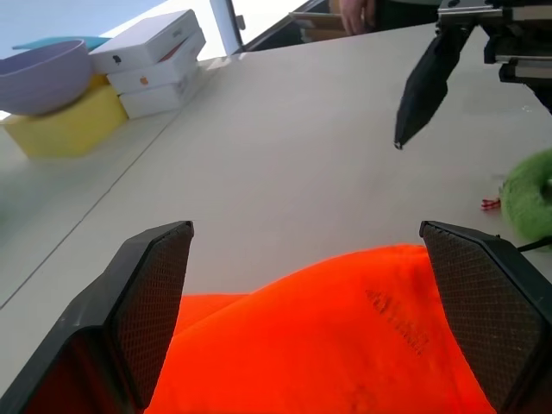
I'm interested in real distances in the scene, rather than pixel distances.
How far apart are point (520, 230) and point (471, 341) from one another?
5.81 inches

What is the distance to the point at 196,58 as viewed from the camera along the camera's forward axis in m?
0.546

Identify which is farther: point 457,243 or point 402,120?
point 402,120

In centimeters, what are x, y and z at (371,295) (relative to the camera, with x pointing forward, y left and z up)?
(14.3, -4.0, -3.6)

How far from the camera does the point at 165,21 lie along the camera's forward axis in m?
0.513

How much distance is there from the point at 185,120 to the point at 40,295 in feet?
0.885

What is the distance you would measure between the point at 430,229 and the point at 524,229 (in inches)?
4.97

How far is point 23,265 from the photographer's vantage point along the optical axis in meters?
0.280

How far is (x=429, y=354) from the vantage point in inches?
5.08

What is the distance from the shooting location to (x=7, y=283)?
0.876ft

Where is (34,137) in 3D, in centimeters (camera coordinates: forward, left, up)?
(41.2, 29.8, 9.1)

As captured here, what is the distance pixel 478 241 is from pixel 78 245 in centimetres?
29.7

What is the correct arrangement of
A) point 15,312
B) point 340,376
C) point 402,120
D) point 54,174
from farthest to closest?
point 54,174
point 15,312
point 402,120
point 340,376

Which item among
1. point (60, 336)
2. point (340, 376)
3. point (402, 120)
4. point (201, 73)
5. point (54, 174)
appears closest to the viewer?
point (60, 336)

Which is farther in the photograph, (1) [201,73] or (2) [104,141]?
(1) [201,73]

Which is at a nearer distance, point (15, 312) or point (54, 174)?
point (15, 312)

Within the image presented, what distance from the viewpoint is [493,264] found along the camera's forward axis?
71 millimetres

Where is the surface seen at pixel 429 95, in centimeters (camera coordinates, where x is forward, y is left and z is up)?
(17.9, -8.2, 6.2)

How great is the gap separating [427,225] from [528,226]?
0.123 meters

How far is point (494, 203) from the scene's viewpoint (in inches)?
8.46

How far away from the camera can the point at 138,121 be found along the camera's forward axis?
18.60 inches

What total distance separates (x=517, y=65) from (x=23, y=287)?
0.350 m

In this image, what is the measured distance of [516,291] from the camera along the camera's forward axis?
0.208 feet
